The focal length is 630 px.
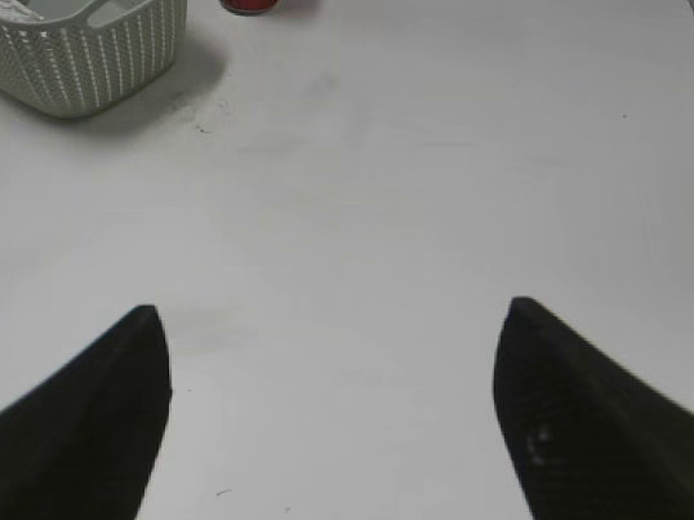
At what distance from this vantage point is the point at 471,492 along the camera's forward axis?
29.3 centimetres

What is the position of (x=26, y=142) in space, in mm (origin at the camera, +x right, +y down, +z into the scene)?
(-210, -77, 413)

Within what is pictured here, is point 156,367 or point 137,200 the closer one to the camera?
point 156,367

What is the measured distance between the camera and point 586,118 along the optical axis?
0.46 m

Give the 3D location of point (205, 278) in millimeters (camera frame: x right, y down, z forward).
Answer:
(-79, 10, 355)

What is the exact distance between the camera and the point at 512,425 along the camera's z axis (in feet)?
0.38

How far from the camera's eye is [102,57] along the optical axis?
1.258 feet

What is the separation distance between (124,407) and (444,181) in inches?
13.29

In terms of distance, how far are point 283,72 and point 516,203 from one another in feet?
0.66

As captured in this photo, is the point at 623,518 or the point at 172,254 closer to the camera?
the point at 623,518

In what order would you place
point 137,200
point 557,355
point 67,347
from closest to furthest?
point 557,355 → point 67,347 → point 137,200

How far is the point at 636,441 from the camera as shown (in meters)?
0.08

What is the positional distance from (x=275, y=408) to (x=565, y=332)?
0.736 ft

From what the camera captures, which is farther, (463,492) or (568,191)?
(568,191)

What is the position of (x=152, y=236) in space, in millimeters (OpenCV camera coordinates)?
(-114, -14, 371)

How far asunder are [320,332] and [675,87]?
0.35 m

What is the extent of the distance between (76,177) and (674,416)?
384 mm

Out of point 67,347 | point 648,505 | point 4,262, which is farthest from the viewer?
point 4,262

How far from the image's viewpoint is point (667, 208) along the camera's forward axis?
0.41 meters

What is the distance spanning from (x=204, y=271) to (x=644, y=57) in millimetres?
392

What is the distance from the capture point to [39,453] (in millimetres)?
73

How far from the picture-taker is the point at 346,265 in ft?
1.20

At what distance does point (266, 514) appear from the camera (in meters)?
0.28
